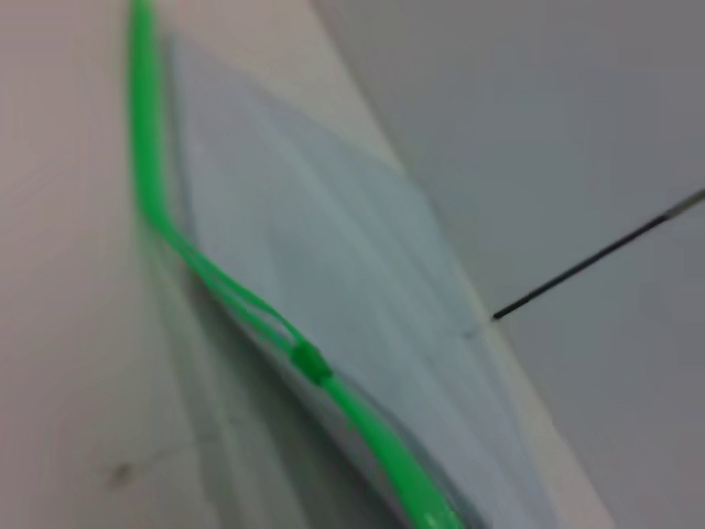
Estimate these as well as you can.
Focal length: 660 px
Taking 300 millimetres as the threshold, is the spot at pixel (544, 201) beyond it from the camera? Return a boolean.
true

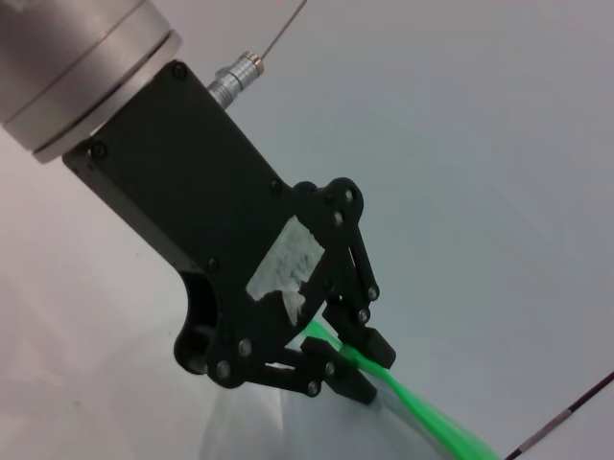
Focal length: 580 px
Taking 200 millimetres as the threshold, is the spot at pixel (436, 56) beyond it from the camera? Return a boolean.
true

